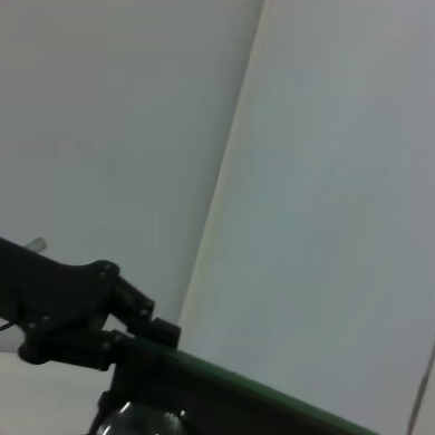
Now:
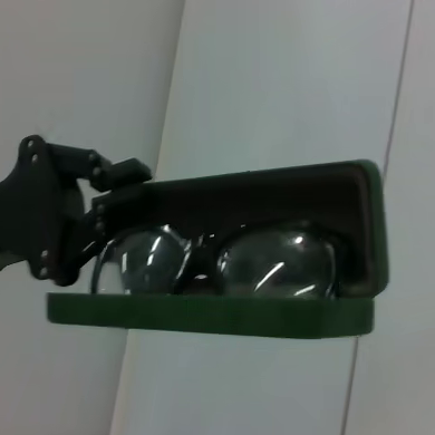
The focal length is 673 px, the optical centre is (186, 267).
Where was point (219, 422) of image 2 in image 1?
[290, 340]
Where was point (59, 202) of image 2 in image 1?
moved
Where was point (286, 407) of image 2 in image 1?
[367, 332]
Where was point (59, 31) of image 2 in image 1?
out of view
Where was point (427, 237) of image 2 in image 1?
out of view
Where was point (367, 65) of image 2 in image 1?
out of view
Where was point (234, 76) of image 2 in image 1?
out of view
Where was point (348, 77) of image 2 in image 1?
out of view
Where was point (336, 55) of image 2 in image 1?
out of view
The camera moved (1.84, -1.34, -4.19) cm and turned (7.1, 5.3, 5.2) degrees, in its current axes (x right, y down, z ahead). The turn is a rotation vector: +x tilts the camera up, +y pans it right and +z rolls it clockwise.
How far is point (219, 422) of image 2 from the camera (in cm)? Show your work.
Match in image 1: (290, 340)
Lens distortion: small
Corrected for the turn = (290, 340) rotated by (-7.1, -5.3, -5.2) degrees = (239, 418)
Shift in x = 239 − 219 = 20 px
Pixels from centre = 239 − 186 = 53 px
Depth = (focal length × move right − pixels from centre × move ahead) ÷ shift = (673 × 1.84 − 53 × (-4.19)) ÷ 20 = (1238.32 − (-222.07)) ÷ 20 = 1460.39 ÷ 20 = 73.0 cm
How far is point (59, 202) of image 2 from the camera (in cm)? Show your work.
Match in image 1: it moved, so can't triangulate
Estimated depth ≈ 38.7 cm
